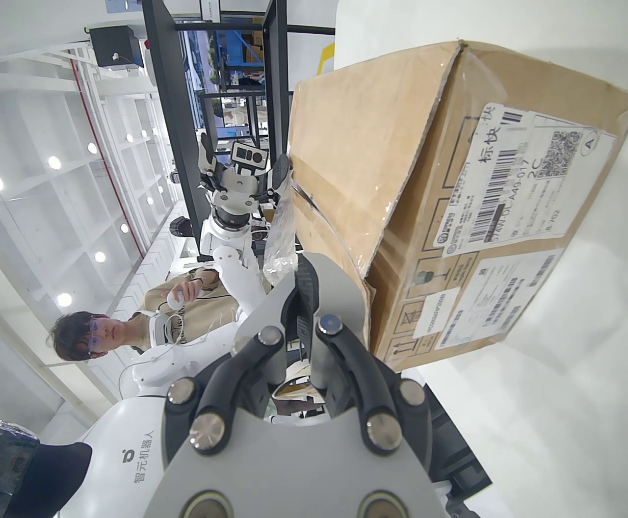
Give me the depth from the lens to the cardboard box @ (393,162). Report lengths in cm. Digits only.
13.3
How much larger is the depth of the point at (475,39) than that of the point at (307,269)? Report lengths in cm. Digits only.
11.5
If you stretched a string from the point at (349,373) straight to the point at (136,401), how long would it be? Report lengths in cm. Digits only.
55.9
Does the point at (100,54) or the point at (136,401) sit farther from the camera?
point at (100,54)
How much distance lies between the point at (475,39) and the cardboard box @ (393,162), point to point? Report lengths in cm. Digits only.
24.4
